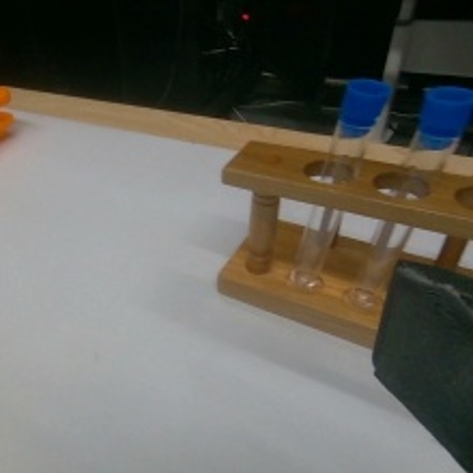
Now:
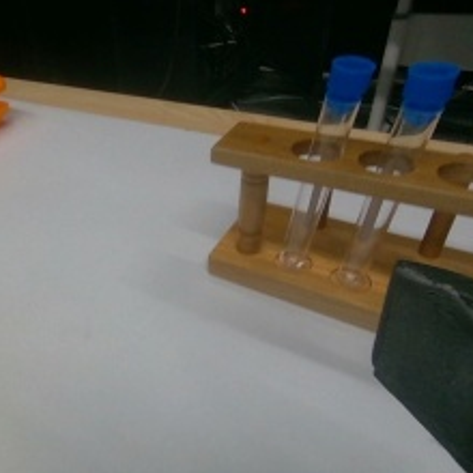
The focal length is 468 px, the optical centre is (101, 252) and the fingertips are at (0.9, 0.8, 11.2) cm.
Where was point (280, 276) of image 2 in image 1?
[291, 296]
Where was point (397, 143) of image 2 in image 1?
[413, 166]
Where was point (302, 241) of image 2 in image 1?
[313, 261]
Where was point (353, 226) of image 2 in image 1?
[367, 246]
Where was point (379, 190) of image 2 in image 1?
[394, 214]
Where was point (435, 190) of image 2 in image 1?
[452, 216]
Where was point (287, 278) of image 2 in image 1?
[298, 298]
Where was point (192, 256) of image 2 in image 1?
[200, 275]
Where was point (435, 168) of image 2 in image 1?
[452, 192]
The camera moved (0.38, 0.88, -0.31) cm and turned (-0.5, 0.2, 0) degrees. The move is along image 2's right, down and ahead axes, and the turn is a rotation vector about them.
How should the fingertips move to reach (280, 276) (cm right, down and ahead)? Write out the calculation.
Same point in image 1: (291, 296)
Lens distortion: small
Without the rotation = (291, 296) rotated by (0.5, -0.2, 0) degrees = (289, 292)
Shift in y = 292 - 276 = 16 px
Pixels from centre = 292 - 252 = 40 px
Depth = (focal length × move down - pixels from centre × move ahead) / shift = (468 × 0.88 - 40 × (-0.31)) / 16 = (411.84 - (-12.4)) / 16 = 424.24 / 16 = 26.5 cm
Right of the camera = (x - centre x) × depth / focal length = (280 - 101) × 26.5 / 468 = 10.1 cm
Down from the camera = (y - centre y) × depth / focal length = (276 - 252) × 26.5 / 468 = 1.4 cm
Offset = (right, down, depth) - fingertips = (10.1, 1.4, 26.5) - (0.9, 0.8, 11.2) = (9.2, 0.6, 15.3) cm
If I closed now, would that point be between the fingertips? no
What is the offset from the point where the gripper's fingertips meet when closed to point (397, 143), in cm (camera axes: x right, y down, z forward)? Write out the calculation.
Same point in image 1: (413, 166)
Lens distortion: small
Without the rotation = (413, 166) rotated by (0.5, -0.2, 0) degrees = (411, 162)
Shift in y = 162 - 143 = 19 px
Pixels from centre = 162 - 252 = -90 px
Depth = (focal length × move down - pixels from centre × move ahead) / shift = (468 × 0.88 - (-90) × (-0.31)) / 19 = (411.84 - 27.9) / 19 = 383.94 / 19 = 20.2 cm
Right of the camera ≈ 13.0 cm
Down from the camera ≈ -4.7 cm
Offset = (right, down, depth) - fingertips = (13.0, -4.7, 20.2) - (0.9, 0.8, 11.2) = (12.1, -5.5, 9.0) cm
If I closed now, would that point be between the fingertips? no
